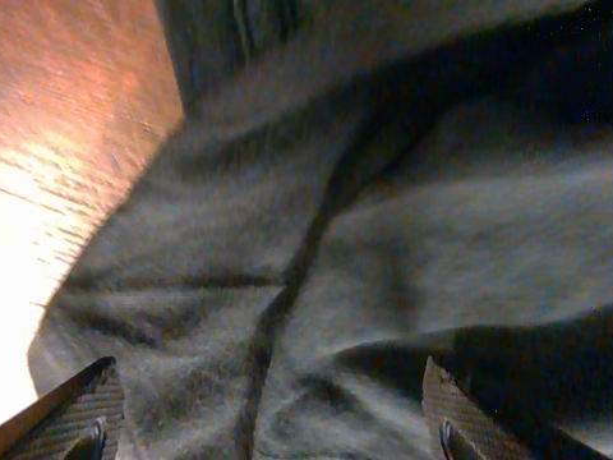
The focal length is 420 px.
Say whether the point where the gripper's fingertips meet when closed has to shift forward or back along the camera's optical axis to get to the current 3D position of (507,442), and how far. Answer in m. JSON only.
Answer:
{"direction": "back", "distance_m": 0.030}

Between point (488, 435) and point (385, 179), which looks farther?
point (385, 179)

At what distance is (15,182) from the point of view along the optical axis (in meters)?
0.104

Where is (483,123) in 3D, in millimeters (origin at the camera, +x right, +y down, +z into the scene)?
(42, -26, 102)

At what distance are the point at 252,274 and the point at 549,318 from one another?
0.302ft

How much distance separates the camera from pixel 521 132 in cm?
10.3

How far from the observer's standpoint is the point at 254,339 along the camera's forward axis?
0.427 feet

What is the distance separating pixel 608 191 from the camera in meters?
0.109

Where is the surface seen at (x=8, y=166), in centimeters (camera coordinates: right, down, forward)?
(-7.8, -1.7, 10.2)

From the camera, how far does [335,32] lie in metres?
0.090

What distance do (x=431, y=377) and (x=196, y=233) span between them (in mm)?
70

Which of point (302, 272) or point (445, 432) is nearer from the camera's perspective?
point (445, 432)

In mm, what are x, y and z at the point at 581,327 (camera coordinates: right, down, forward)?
(83, 30, 131)

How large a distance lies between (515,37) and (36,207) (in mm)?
124

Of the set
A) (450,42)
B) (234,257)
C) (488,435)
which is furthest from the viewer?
(234,257)

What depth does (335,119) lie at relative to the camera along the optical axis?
0.100 m

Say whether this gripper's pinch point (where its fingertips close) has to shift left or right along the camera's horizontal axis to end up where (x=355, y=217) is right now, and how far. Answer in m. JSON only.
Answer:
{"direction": "right", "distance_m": 0.021}

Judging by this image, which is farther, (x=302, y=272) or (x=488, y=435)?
(x=302, y=272)

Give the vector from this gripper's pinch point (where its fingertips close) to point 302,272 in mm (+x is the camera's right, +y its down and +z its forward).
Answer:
(6, -22, 26)

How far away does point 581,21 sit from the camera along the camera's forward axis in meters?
0.090

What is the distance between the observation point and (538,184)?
0.110 m

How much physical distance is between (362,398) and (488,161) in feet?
0.278

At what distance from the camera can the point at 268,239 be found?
0.115m

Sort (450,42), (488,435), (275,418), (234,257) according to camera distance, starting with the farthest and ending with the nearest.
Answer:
1. (275,418)
2. (234,257)
3. (450,42)
4. (488,435)

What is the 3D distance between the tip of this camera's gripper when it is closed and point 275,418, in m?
0.061

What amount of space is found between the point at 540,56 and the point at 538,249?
0.052 m

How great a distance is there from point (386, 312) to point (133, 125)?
88 mm
